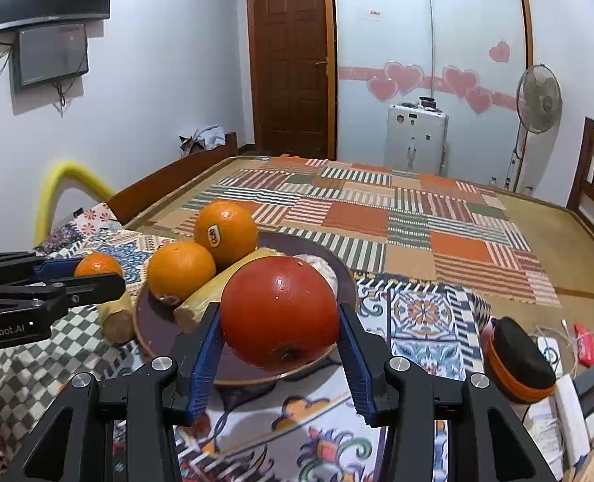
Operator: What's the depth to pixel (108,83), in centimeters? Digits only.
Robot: 110
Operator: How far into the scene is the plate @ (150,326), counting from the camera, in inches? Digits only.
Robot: 8
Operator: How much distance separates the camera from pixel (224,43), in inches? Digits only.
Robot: 81
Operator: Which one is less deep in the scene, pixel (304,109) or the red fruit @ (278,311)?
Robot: red fruit @ (278,311)
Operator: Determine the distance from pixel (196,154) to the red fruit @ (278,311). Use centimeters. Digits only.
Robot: 117
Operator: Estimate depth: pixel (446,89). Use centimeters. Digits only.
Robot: 157
